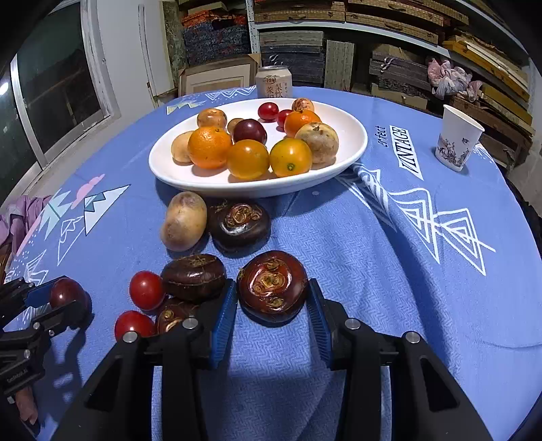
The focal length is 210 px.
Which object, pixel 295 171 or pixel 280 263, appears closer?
pixel 280 263

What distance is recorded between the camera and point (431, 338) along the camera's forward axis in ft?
0.288

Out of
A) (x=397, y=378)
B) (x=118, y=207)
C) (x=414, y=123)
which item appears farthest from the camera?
(x=414, y=123)

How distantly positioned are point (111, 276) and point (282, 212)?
162 mm

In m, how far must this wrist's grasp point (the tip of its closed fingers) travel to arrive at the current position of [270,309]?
0.026

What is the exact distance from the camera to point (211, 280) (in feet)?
0.346

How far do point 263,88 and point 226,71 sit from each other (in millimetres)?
1085

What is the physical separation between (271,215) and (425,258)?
0.400ft

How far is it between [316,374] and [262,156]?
6.49 inches

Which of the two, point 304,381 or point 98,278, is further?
point 98,278

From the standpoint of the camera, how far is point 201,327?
74 millimetres

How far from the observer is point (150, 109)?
1100 mm

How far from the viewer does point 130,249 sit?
0.521ft

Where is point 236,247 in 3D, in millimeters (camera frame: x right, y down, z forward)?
(-24, 11, 141)

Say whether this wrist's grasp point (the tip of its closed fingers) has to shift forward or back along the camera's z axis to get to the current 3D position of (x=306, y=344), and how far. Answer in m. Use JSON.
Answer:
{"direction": "back", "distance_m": 0.025}

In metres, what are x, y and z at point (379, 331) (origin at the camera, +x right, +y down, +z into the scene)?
(0.064, 0.060, 0.103)

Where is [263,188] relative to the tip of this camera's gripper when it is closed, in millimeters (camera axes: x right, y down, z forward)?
(-7, -66, 13)

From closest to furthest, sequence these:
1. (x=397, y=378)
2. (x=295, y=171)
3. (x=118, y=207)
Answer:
(x=397, y=378), (x=295, y=171), (x=118, y=207)

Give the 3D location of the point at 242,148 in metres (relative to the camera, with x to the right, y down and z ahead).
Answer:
(-0.026, -0.071, 0.168)

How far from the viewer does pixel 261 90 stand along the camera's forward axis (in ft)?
1.005

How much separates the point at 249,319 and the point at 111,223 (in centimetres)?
19.2

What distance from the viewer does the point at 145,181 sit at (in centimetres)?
22.8

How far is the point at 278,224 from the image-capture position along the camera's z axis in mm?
162

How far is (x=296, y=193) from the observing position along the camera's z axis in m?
0.186

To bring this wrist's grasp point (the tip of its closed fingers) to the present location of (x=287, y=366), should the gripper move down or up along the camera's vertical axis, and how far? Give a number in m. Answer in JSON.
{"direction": "down", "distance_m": 0.038}

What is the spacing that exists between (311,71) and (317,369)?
136.7 cm
